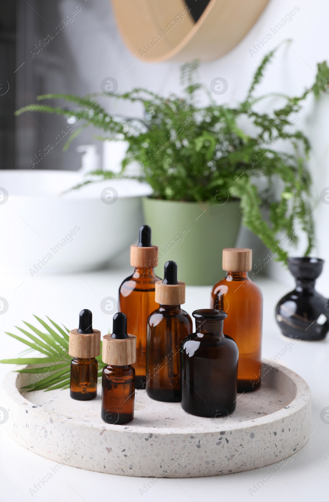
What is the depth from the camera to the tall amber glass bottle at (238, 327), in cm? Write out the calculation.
Edges: (237, 248), (237, 391)
Real span parallel to the image plane: about 15.2 cm
Apparent span = 391 - 248 = 143 px
Focal length: about 480 px
Depth = focal length * real span / apparent span = 480 * 15.2 / 143 = 51.0 cm
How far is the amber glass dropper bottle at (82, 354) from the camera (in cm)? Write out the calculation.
Edges: (84, 309), (84, 400)
Real span parallel to the image plane: about 8.9 cm
Apparent span = 400 - 309 = 91 px
Depth = focal length * real span / apparent span = 480 * 8.9 / 91 = 46.9 cm
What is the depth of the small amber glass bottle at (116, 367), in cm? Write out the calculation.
Edges: (120, 312), (117, 424)
Real span parallel to the image plane: about 9.7 cm
Apparent span = sqrt((120 - 117)^2 + (424 - 312)^2) = 112 px
Depth = focal length * real span / apparent span = 480 * 9.7 / 112 = 41.6 cm
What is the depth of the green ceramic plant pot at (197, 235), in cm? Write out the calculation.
Edges: (145, 221), (241, 221)
Real span parallel to the image plane: about 20.9 cm
Apparent span = 241 - 145 = 96 px
Depth = focal length * real span / apparent span = 480 * 20.9 / 96 = 104.5 cm
